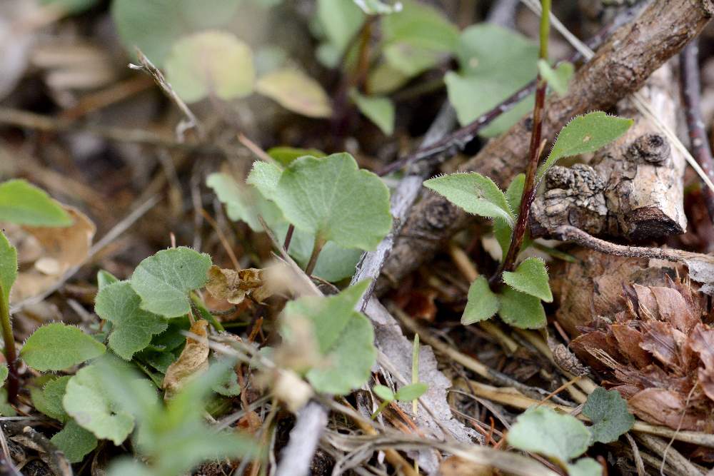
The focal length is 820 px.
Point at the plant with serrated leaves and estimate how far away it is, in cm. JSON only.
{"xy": [512, 225], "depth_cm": 17.5}
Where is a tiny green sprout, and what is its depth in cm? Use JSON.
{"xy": [398, 395], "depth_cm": 15.7}
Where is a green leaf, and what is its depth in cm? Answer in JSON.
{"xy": [335, 201], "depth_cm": 16.9}
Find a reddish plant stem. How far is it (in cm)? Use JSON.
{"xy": [529, 180], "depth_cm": 16.8}
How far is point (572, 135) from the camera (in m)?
0.166
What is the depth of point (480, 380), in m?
0.189
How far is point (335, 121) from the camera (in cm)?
25.4
